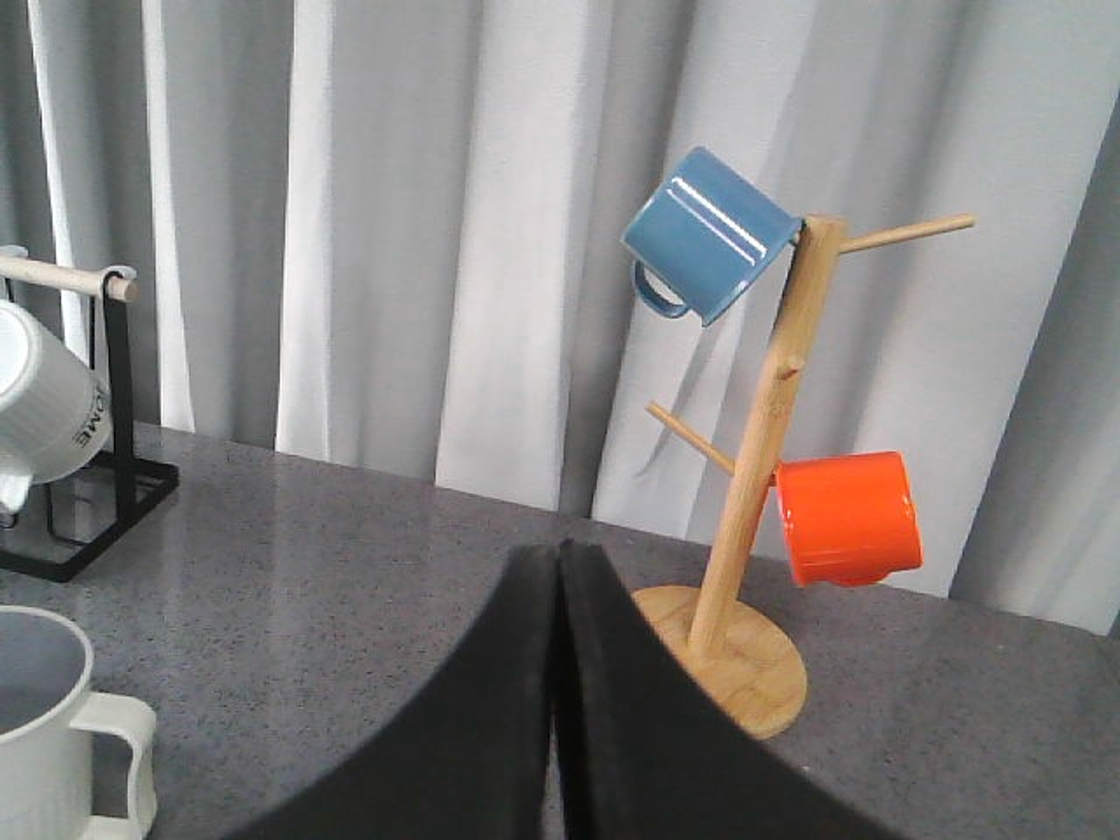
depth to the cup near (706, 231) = 43.0 centimeters.
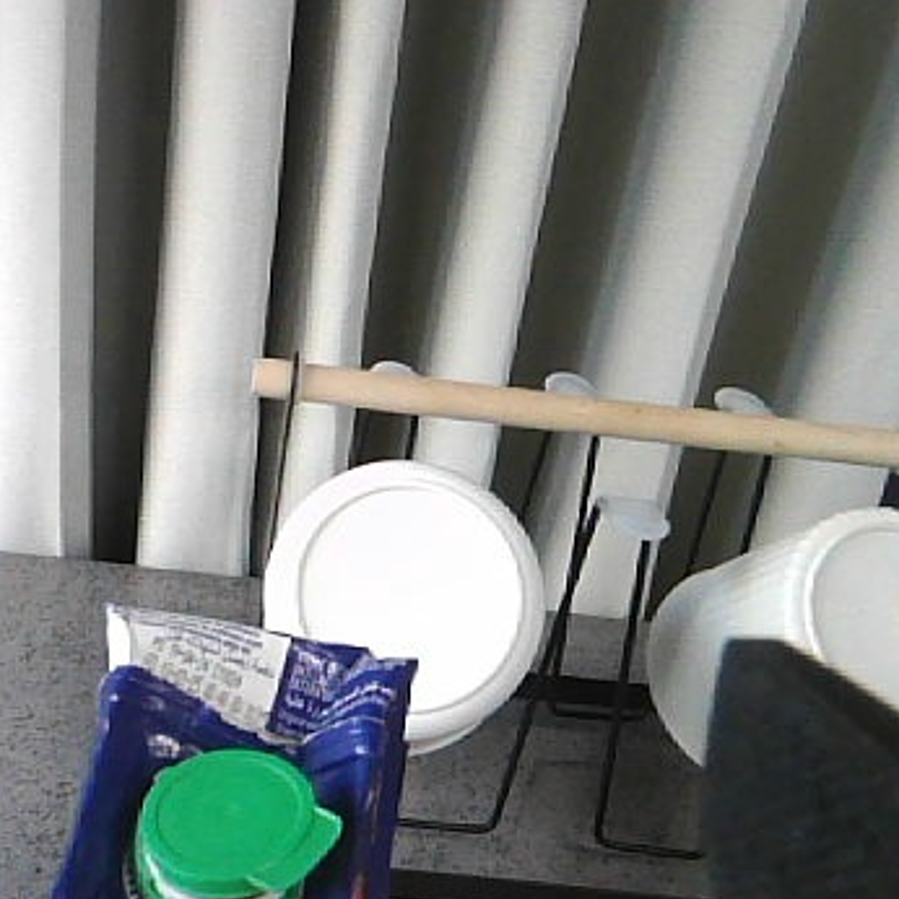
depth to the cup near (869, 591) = 39.3 centimeters.
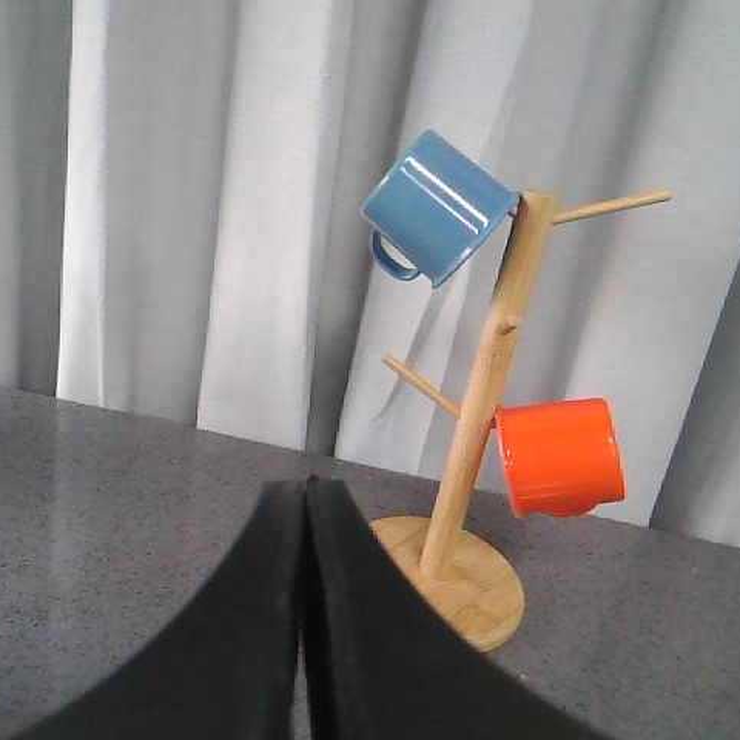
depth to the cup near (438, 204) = 42.9 centimeters.
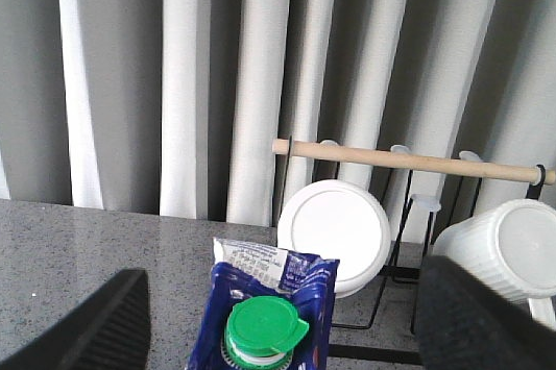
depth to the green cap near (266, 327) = 21.9 centimeters.
